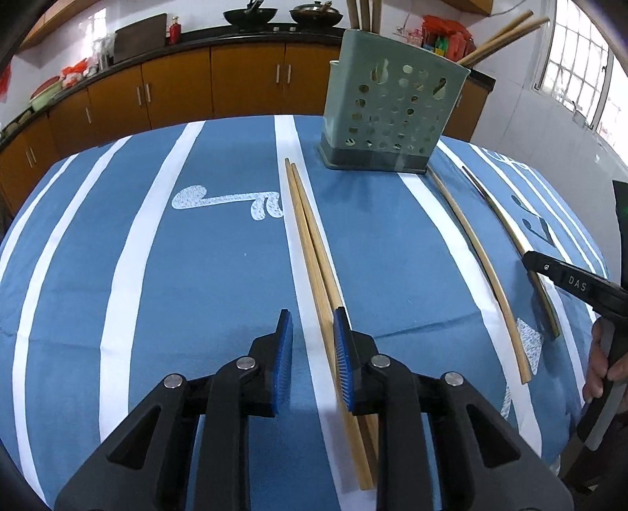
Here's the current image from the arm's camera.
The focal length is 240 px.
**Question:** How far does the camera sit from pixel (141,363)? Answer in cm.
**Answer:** Close to 10.1 cm.

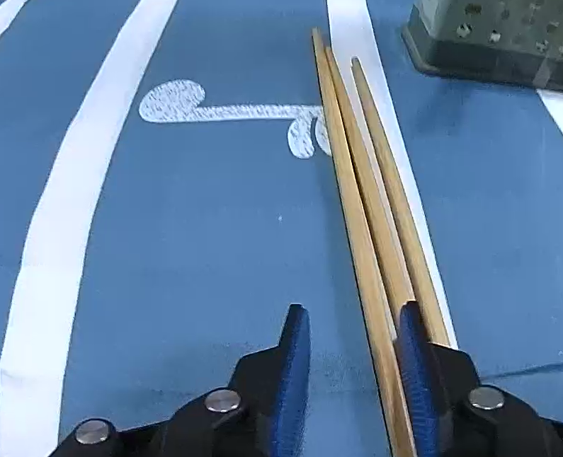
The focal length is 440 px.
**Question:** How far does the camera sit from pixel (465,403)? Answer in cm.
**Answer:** Close to 7.3 cm.

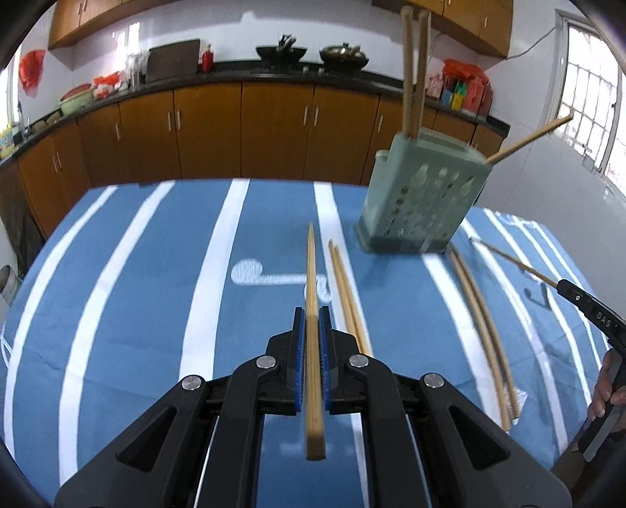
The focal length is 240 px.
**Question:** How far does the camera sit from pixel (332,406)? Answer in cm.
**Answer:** Close to 6.5 cm.

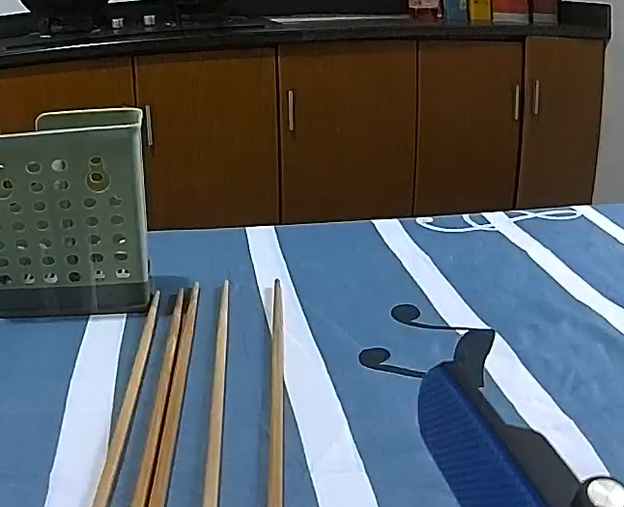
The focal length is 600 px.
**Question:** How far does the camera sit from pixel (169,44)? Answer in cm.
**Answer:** Close to 141.8 cm.

